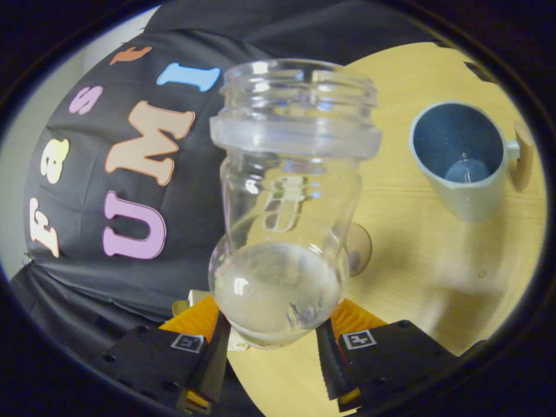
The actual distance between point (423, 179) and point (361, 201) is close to 10.6 cm.
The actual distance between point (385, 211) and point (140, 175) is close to 76.2 cm.
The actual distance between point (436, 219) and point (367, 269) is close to 11.7 cm.
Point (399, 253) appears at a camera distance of 18.5 cm.
